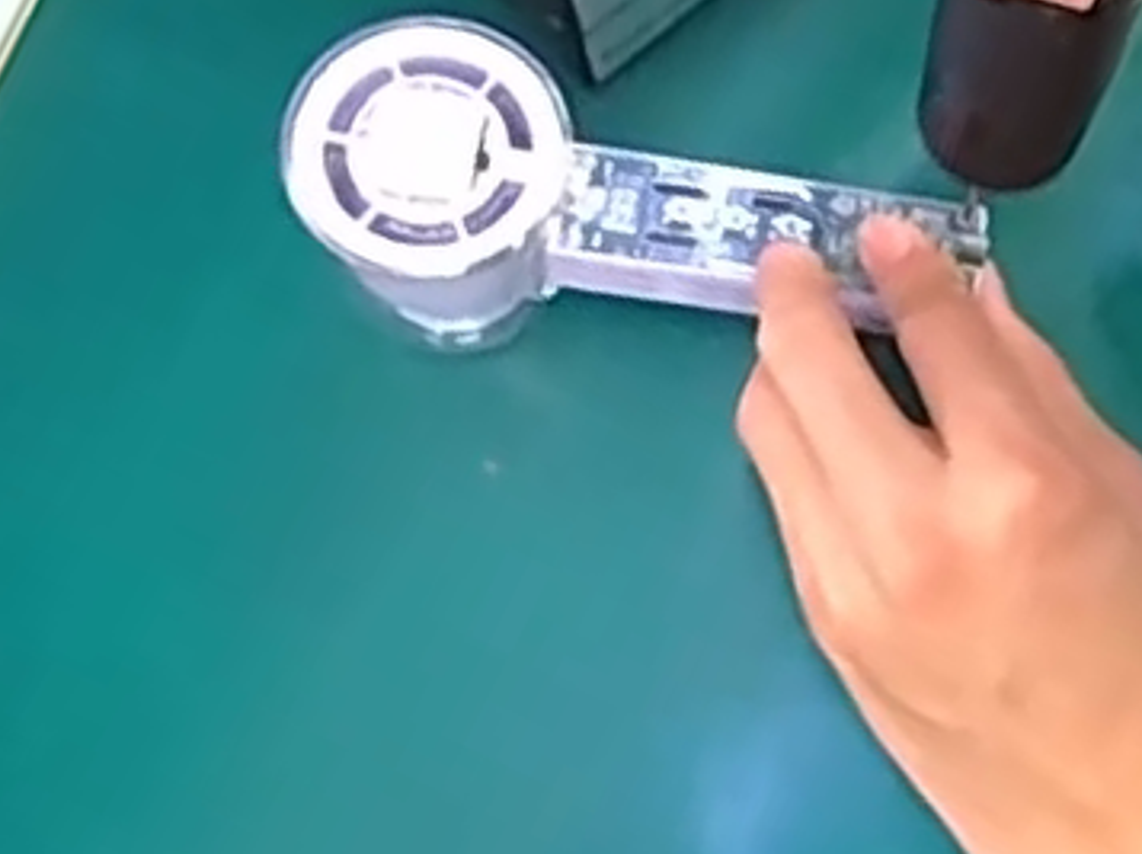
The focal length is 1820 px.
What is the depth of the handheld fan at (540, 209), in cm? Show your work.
Opposite edges: (284, 110), (885, 330)
Real size ≈ 14.3 cm
Size in pixels = √((885 - 284)² + (330 - 110)²) = 640 px
Depth = focal length · real size / size in pixels = 1820 · 14.3 / 640 = 40.7 cm
